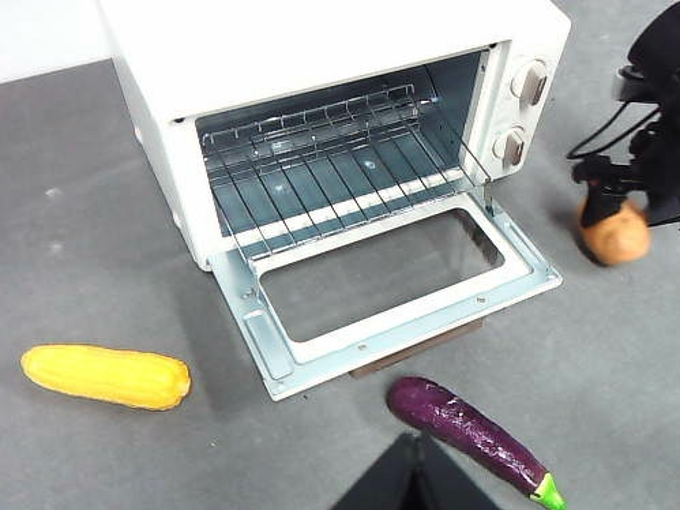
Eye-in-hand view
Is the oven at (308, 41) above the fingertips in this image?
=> Yes.
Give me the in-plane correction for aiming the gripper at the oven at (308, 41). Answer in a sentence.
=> The lateral and vertical move bringing the gripper in line with the oven at (308, 41) is 3 inches to the left and 4 inches up.
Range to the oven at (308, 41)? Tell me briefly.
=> The oven at (308, 41) sits 19 inches from the camera.
